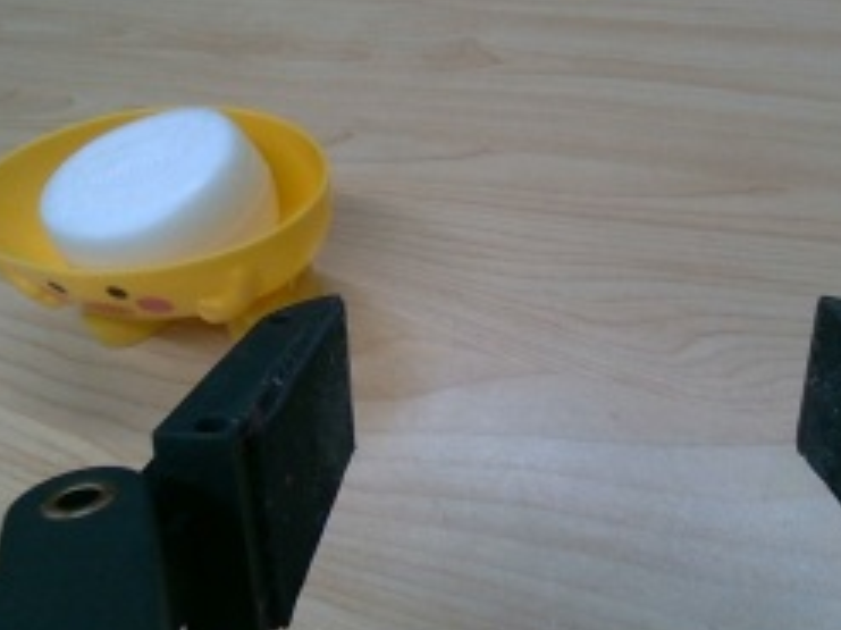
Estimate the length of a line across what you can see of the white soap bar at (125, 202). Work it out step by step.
Actual span ≈ 6.2 cm
Opposite edges: (49, 228), (258, 158)
Apparent span = √((258 - 49)² + (228 - 158)²) = 220 px
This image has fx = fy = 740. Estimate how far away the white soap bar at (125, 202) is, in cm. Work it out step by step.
Distance from the camera = focal length × actual span / apparent span = 740 × 6.2 / 220 = 20.9 cm
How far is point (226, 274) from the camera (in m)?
0.207
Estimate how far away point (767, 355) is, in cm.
22.2
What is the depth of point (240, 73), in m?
0.369
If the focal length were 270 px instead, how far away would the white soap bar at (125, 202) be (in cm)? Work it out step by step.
Distance from the camera = focal length × actual span / apparent span = 270 × 6.2 / 220 = 7.6 cm
